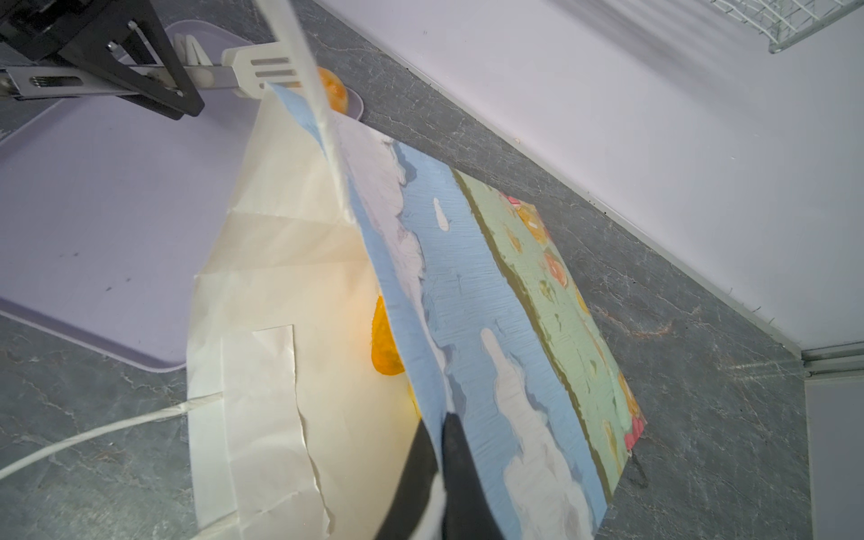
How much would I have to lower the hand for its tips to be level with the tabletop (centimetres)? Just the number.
21.9
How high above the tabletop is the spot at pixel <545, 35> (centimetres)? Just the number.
12.5
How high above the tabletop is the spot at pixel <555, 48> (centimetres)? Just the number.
12.0
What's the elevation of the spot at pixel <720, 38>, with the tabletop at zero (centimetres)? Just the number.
20.8
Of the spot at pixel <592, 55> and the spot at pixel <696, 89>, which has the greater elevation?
spot at pixel <696, 89>
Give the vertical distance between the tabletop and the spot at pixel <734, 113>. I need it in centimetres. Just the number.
16.7
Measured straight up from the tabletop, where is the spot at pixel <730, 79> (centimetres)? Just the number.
18.8
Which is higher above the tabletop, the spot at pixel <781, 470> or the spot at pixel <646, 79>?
spot at pixel <646, 79>
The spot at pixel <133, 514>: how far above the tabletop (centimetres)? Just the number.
0.0
